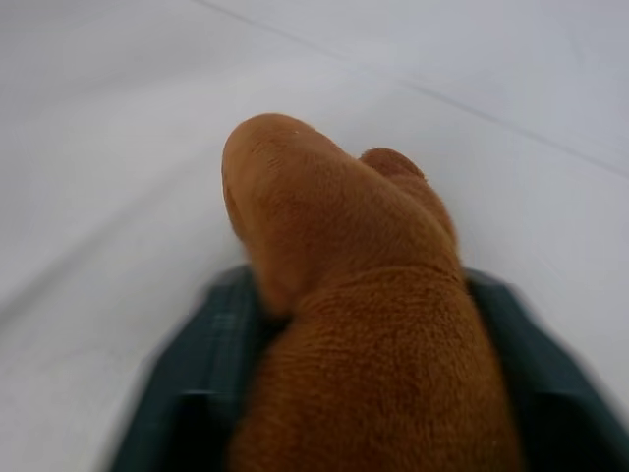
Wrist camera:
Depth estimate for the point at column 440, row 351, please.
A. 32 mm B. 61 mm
B.
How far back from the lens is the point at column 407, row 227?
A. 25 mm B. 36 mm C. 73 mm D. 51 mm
C.
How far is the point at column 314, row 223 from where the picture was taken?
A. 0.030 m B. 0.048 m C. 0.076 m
C.
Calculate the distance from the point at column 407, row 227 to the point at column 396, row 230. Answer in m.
0.002 m.
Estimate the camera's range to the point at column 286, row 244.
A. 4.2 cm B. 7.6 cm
B.
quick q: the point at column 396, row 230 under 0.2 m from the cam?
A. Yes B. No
A.
